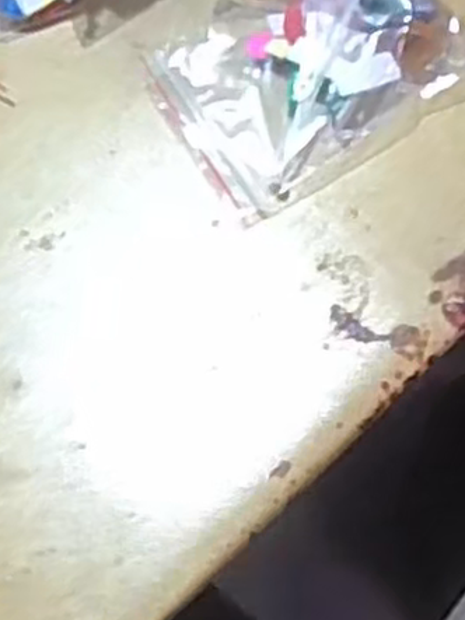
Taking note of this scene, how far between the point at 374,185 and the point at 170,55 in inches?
3.78

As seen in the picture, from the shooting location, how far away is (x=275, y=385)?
334 millimetres

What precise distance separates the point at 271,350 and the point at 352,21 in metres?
0.131

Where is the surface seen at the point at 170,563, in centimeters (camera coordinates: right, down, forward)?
(-2.0, 8.1, 31.9)

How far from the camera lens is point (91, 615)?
0.316m

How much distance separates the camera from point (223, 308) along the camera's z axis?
1.145 ft

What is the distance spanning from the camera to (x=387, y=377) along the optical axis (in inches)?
13.04

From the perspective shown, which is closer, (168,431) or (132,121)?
(168,431)

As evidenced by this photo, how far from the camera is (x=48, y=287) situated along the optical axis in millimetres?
359

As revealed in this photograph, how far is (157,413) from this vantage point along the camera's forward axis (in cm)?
33.7

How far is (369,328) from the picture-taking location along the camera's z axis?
0.337 meters

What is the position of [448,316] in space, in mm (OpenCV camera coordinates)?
(76, 2, 336)

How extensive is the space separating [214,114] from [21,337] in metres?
0.109

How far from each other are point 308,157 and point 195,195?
1.77 inches

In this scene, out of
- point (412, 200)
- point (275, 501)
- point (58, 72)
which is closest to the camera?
point (275, 501)

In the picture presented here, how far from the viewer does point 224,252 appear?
35.7cm

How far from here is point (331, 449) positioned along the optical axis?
0.327m

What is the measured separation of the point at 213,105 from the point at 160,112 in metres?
0.022

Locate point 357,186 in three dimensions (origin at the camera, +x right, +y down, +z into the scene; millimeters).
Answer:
(47, -46, 360)

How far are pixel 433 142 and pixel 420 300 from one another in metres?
0.066

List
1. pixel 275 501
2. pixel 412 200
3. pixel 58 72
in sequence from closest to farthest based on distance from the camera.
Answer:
pixel 275 501, pixel 412 200, pixel 58 72

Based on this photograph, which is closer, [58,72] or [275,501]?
[275,501]

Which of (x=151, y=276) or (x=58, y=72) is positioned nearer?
(x=151, y=276)
